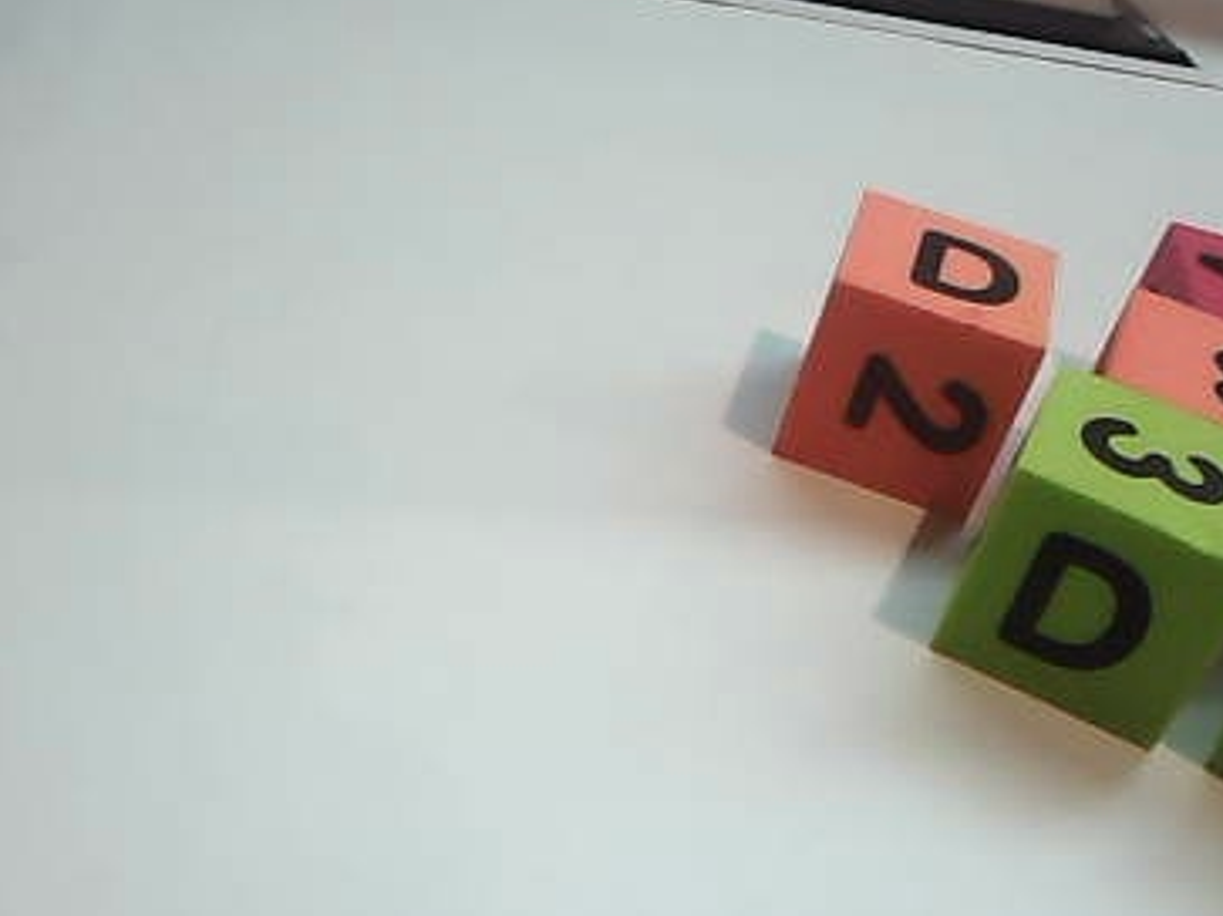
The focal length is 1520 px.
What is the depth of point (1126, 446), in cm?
31.2
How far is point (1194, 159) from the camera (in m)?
0.593
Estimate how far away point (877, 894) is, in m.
0.272
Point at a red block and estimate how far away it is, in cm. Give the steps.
Pixel: (934, 321)
Endpoints: (874, 490), (972, 225)
Size in the image = √((972 − 874)² + (490 − 225)²) = 283 px
True size ≈ 6.9 cm
Depth = focal length × true size / size in the image = 1520 × 6.9 / 283 = 37.1 cm
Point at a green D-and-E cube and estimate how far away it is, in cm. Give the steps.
Pixel: (1116, 570)
Endpoints: (1054, 701), (1190, 412)
Size in the image = √((1190 − 1054)² + (701 − 412)²) = 319 px
True size ≈ 6.8 cm
Depth = focal length × true size / size in the image = 1520 × 6.8 / 319 = 32.4 cm
